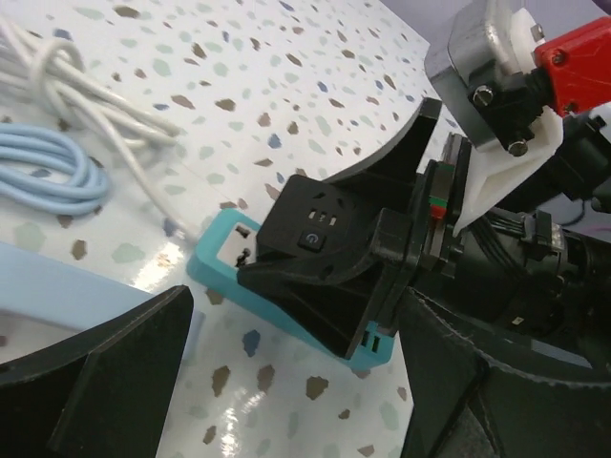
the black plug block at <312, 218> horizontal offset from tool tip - Right: 9 mm
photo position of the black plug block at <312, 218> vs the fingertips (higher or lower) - Higher
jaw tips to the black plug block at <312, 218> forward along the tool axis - 64 mm
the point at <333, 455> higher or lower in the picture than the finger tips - Lower
